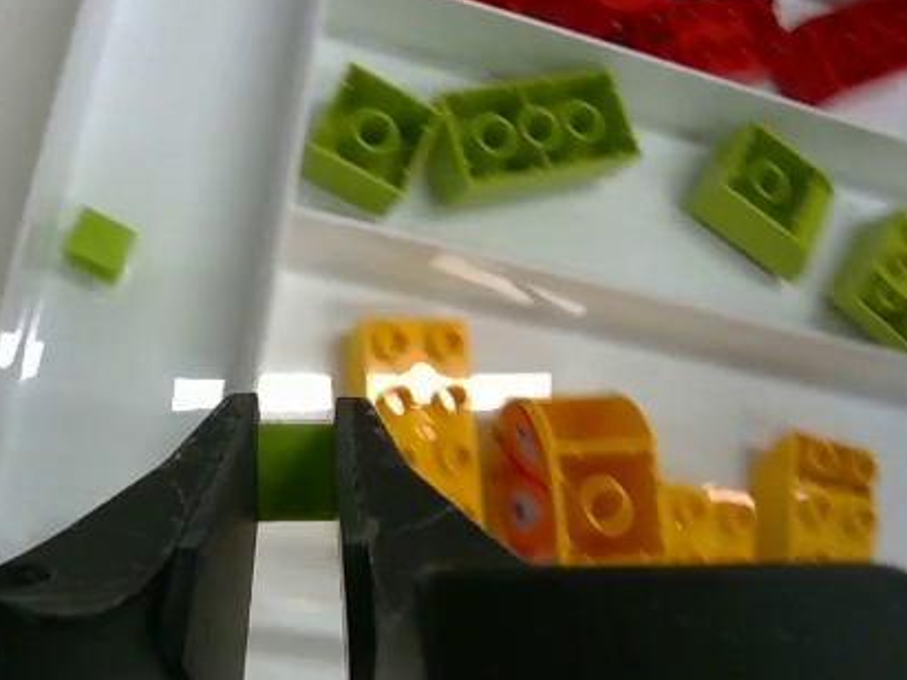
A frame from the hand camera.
How far should the jaws open to grab the lime green brick near (764, 197), in millimeters? Leave out the unit.
Answer:
43
